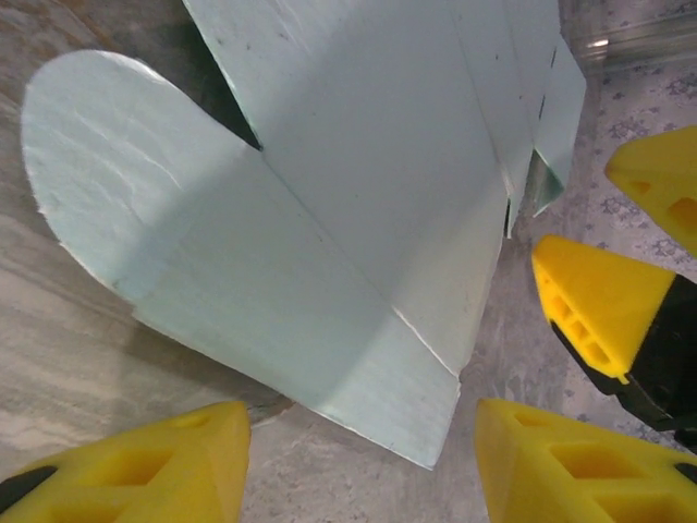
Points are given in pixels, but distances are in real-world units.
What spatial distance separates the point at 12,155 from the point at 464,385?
0.693 ft

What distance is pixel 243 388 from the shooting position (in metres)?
0.105

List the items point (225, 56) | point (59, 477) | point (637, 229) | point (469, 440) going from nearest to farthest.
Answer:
point (59, 477)
point (225, 56)
point (469, 440)
point (637, 229)

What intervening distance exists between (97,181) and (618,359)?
19.0cm

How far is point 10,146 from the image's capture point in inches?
2.53

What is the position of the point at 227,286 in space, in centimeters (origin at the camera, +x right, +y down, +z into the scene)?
(-2.6, 0.5, 8.9)

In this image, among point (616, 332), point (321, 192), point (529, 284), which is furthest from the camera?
point (529, 284)

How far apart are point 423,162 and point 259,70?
80 mm

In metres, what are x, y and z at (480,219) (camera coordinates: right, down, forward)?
(0.061, -0.021, 0.206)

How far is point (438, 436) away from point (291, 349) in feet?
0.325

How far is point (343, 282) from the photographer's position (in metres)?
0.127

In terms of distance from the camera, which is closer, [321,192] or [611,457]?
[611,457]

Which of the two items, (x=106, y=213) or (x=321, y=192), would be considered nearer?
(x=106, y=213)

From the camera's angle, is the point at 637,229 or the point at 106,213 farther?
the point at 637,229

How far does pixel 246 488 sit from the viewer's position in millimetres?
108

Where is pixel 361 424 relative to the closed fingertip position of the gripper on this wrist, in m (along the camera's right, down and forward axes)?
(0.001, 0.014, 0.037)

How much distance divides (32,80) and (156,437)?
61 millimetres

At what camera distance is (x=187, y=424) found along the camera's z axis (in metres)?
0.079

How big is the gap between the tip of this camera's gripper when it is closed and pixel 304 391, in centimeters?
2.2

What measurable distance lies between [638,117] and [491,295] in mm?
532

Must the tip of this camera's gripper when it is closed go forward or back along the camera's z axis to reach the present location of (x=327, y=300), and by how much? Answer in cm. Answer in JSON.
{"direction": "forward", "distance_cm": 2.8}

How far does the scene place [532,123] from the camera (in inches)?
9.49

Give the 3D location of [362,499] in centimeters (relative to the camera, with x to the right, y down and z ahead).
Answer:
(0.3, 8.5, 15.2)

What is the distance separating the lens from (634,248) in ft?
1.849

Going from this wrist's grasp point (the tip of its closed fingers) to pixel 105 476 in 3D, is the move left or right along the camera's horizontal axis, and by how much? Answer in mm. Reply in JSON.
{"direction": "left", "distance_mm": 40}

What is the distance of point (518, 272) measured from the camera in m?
0.294

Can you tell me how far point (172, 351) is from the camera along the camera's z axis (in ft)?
0.291
